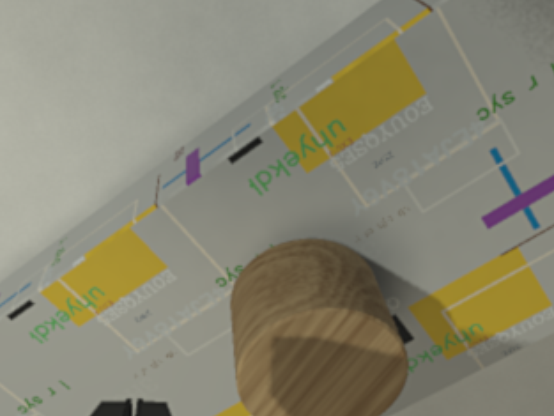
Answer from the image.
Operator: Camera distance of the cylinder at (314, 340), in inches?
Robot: 5.3 inches
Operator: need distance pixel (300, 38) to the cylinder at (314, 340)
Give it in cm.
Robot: 7.5 centimeters
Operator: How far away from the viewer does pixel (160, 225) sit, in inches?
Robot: 6.0 inches
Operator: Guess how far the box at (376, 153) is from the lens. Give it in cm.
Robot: 15.0 centimeters
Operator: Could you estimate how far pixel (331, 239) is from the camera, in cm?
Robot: 16.0 centimeters
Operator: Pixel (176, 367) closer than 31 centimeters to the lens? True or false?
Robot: true
